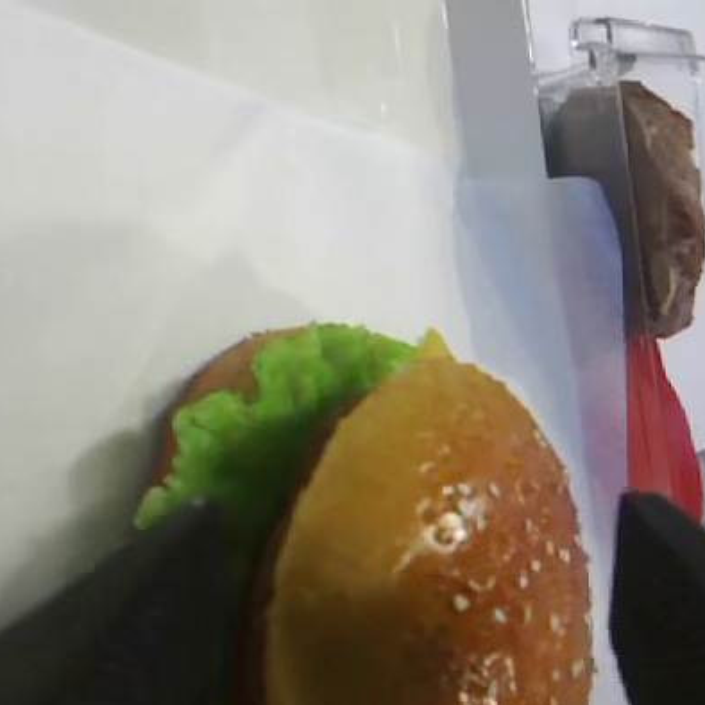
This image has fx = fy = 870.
To reach the bun at (x=432, y=639), how far do I go left or right, up or down, forward or back?
The displacement from the fingertips to the bun at (x=432, y=639) in the end-effector frame is 0.2 centimeters to the right, 0.8 centimeters down and 0.1 centimeters back.
